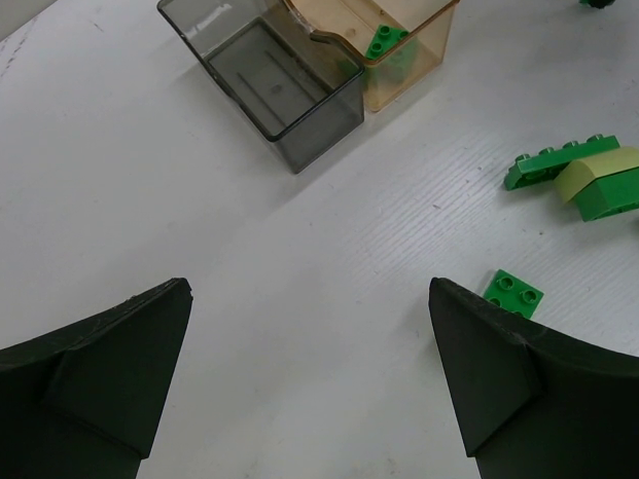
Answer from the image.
Q1. Give the depth of the spot at pixel (x=268, y=150) relative to the camera.
A1. around 32.8 cm

Q2. Camera-to-spot at pixel (x=339, y=123) range?
A2. around 29.6 cm

Q3. Who is nearer to the camera, the spot at pixel (x=212, y=164) or the spot at pixel (x=404, y=61)?
A3. the spot at pixel (x=404, y=61)

Q4. Tell me the distance from the viewpoint to the spot at pixel (x=333, y=235).
A4. around 30.0 cm

Q5. At what distance from the camera does the spot at pixel (x=495, y=57) appear?
A5. around 31.6 cm

